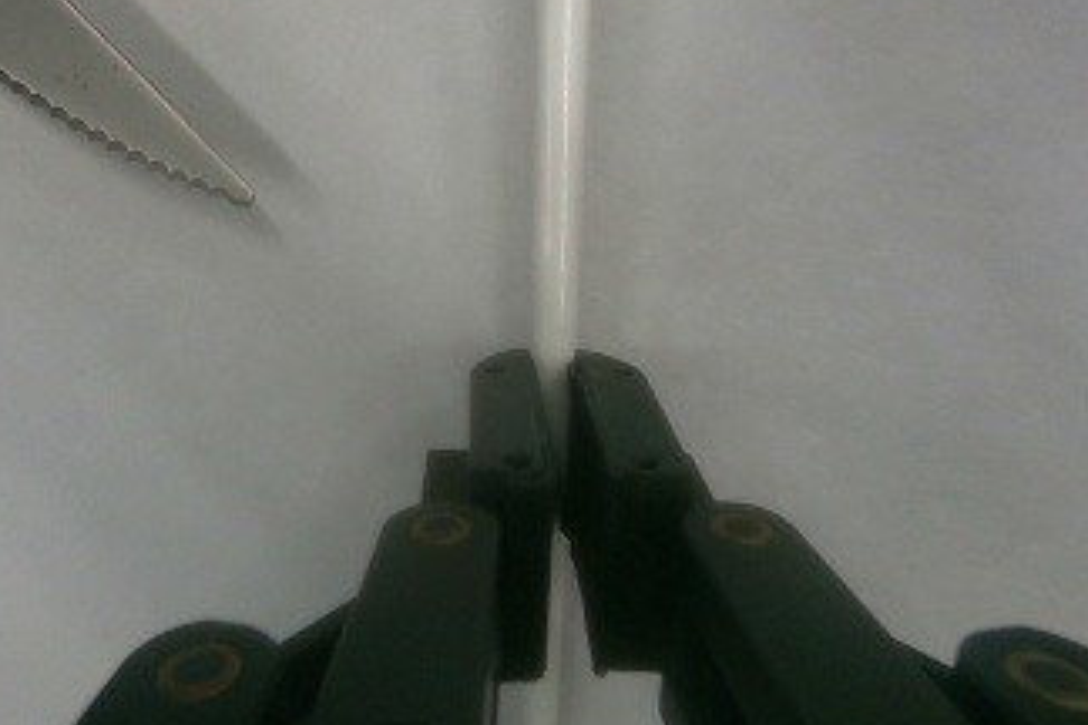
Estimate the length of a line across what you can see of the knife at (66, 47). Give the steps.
Physical size: about 1.4 cm
Opposite edges: (30, 99), (86, 19)
Size in pixels = sqrt((86 - 30)^2 + (99 - 19)^2) = 98 px
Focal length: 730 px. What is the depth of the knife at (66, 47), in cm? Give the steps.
Distance = focal length * physical size / size in pixels = 730 * 1.4 / 98 = 10.4 cm
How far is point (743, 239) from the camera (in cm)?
10.7
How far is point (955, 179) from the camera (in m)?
0.104
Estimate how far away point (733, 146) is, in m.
0.105
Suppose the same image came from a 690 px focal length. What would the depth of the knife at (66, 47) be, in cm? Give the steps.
Distance = focal length * physical size / size in pixels = 690 * 1.4 / 98 = 9.9 cm
